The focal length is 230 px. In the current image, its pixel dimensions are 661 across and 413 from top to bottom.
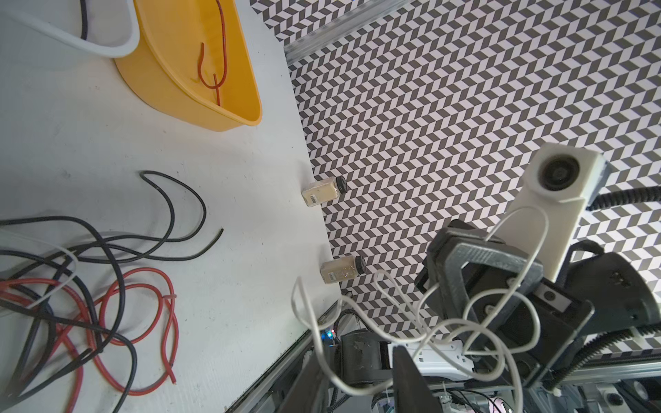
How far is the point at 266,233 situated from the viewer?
430 millimetres

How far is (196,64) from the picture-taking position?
36.6 cm

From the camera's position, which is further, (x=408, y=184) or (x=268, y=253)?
(x=408, y=184)

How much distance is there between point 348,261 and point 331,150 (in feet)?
1.126

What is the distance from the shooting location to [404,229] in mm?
670

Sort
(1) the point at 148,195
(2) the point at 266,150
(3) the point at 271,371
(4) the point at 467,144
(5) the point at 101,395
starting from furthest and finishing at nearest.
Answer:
(4) the point at 467,144
(2) the point at 266,150
(3) the point at 271,371
(1) the point at 148,195
(5) the point at 101,395

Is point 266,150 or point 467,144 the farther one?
point 467,144

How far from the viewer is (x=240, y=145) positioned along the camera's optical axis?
42.9 centimetres

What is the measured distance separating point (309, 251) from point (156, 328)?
0.363 metres

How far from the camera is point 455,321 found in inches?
5.42

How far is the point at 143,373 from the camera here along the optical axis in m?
0.205

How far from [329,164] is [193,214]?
47.6 centimetres

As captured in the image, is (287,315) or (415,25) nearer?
(287,315)

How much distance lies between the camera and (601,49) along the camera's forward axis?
0.536 m

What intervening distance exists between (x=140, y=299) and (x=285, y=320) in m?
0.229

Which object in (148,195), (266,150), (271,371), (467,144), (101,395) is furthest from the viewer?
(467,144)

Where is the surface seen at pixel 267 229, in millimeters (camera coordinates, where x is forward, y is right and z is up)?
(437, -165, -9)

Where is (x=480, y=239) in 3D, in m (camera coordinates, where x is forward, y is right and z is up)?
(0.139, 0.076, -0.007)

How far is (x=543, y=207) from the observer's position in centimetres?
16.8

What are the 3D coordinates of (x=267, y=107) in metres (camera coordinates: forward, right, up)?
(0.559, -0.211, 0.268)

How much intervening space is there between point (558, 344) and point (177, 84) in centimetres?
39.5

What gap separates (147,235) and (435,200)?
604 mm

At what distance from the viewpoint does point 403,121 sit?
660 mm
